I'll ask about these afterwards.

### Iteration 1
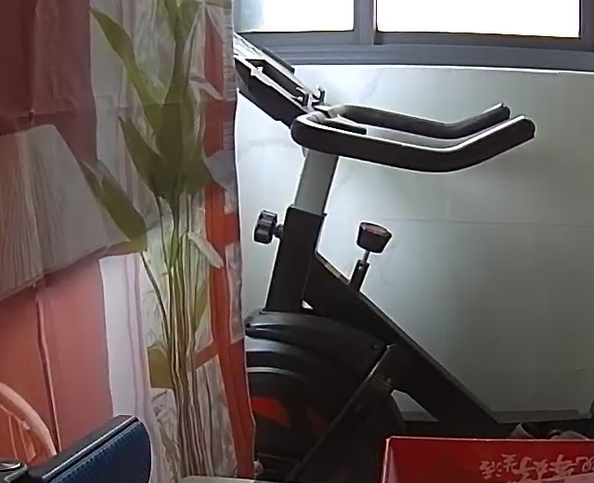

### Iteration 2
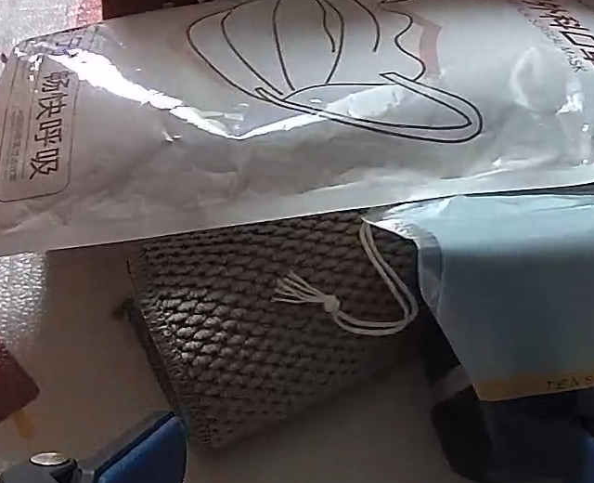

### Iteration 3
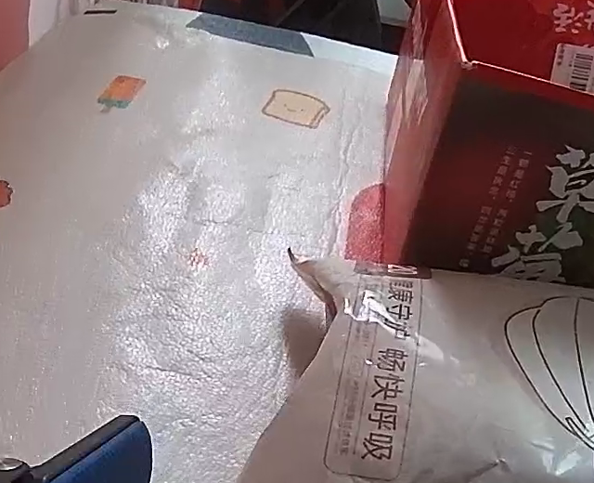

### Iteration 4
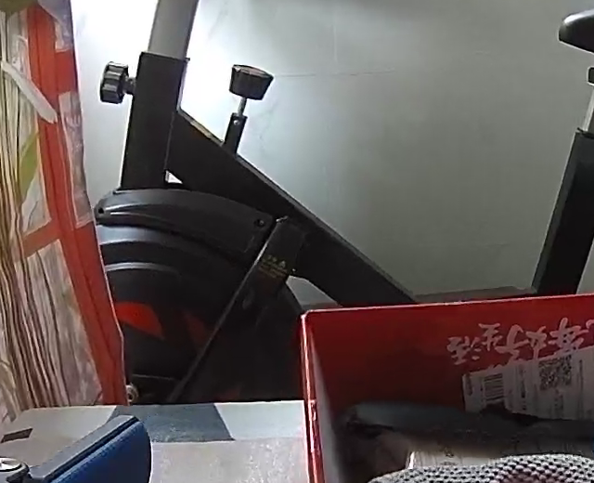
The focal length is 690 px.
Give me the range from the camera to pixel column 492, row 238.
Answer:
1203 mm
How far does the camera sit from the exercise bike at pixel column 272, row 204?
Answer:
909 mm
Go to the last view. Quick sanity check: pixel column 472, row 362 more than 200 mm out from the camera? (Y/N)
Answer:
Y
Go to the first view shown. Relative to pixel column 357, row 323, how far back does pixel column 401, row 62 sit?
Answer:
267 mm
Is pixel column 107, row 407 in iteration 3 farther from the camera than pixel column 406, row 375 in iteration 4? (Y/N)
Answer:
N
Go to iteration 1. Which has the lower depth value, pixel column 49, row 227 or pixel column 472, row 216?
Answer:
pixel column 49, row 227
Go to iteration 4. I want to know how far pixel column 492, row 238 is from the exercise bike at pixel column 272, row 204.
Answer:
481 mm
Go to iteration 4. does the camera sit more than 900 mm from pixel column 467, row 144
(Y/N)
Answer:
Y
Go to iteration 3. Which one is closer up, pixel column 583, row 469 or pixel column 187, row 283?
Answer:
pixel column 583, row 469
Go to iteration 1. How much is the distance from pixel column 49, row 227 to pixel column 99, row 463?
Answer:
457 mm
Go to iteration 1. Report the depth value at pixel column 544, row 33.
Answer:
1387 mm
